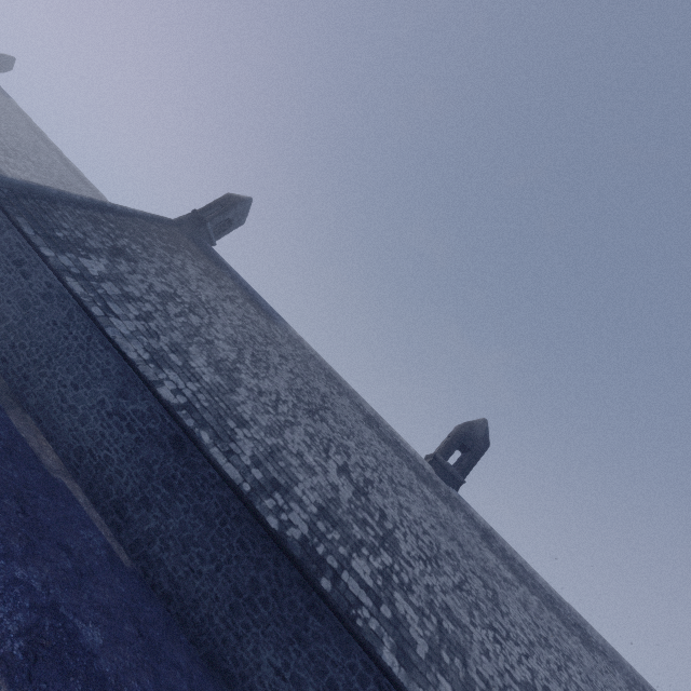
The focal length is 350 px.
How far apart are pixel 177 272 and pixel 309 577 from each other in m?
13.3

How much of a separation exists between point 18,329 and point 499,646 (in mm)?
17842

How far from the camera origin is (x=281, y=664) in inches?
318

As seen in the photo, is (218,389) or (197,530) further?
(218,389)

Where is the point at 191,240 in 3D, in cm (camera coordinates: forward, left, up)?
(1914, 852, 583)

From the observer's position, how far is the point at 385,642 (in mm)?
8562

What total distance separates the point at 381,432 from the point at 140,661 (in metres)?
11.7

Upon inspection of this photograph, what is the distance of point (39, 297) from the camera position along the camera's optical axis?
1104cm

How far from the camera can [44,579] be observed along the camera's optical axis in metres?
5.93

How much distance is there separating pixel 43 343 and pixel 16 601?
25.6 feet

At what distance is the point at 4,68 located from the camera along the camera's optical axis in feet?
157

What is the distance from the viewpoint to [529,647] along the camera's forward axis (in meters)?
11.7

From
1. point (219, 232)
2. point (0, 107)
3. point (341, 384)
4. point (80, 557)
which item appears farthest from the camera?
point (0, 107)

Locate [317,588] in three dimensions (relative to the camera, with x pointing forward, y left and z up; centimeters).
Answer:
(859, 68, -606)

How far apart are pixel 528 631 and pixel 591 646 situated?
167 inches

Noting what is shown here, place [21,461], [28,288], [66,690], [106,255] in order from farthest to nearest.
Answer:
[106,255], [28,288], [21,461], [66,690]

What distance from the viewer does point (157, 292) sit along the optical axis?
539 inches

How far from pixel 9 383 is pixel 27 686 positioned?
845 cm

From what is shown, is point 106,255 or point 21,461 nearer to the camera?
point 21,461

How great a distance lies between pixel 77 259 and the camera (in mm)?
12281

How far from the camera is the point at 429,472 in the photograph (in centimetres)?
1627

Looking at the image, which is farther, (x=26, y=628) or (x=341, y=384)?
(x=341, y=384)

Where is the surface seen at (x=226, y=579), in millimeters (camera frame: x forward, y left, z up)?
(8625, 2978, -5835)
